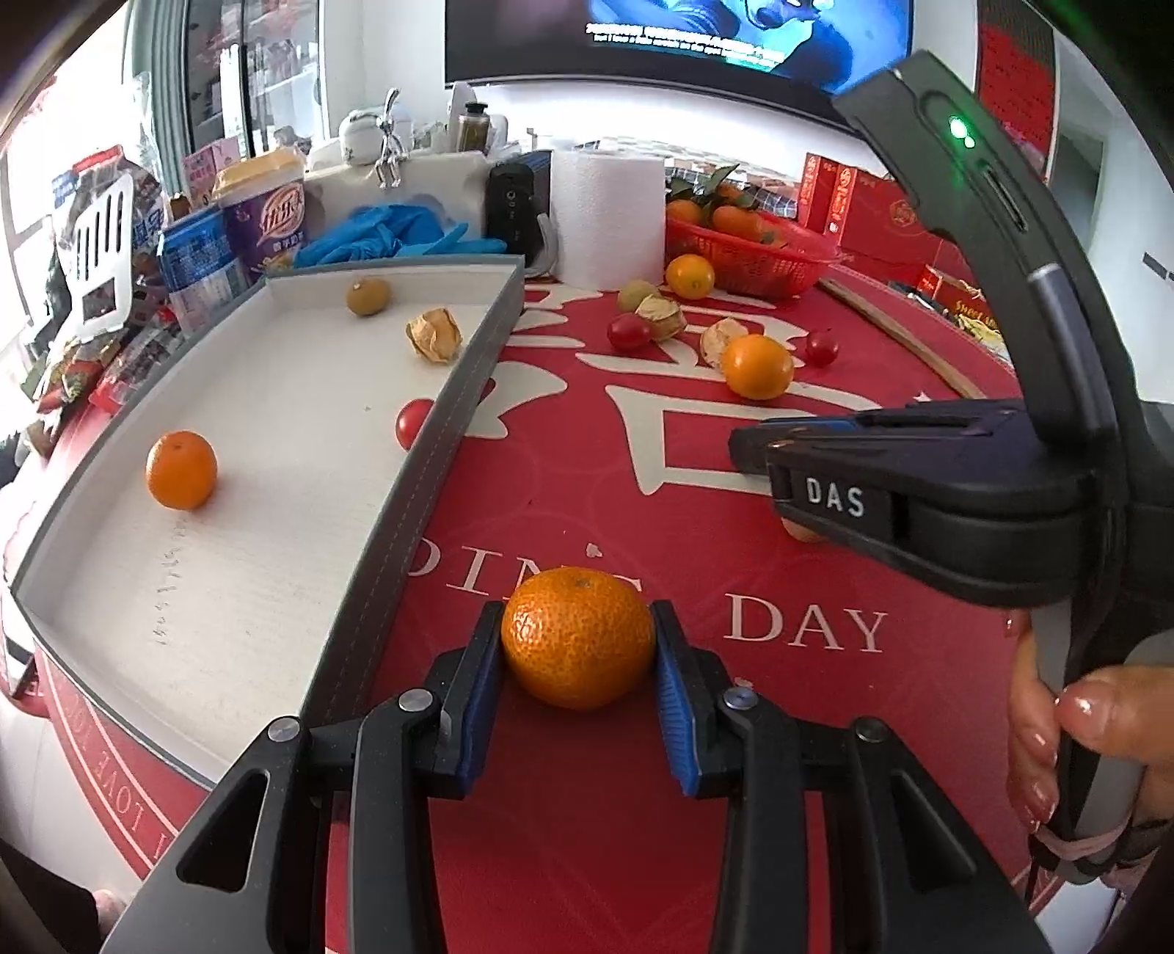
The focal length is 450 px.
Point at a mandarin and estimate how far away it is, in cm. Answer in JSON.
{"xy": [579, 637], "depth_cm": 9.4}
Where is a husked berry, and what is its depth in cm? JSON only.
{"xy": [434, 334], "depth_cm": 20.2}
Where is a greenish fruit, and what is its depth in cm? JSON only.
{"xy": [367, 296], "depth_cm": 24.6}
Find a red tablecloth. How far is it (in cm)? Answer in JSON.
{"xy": [587, 469], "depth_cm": 17.6}
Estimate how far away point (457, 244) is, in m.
0.275
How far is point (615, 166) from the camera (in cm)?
22.4
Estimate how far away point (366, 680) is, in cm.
11.0
